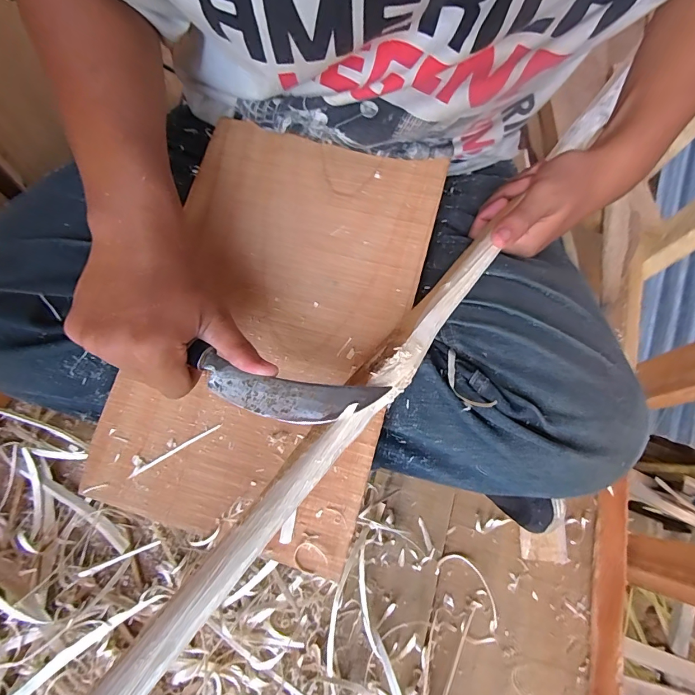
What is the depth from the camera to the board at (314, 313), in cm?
30.9
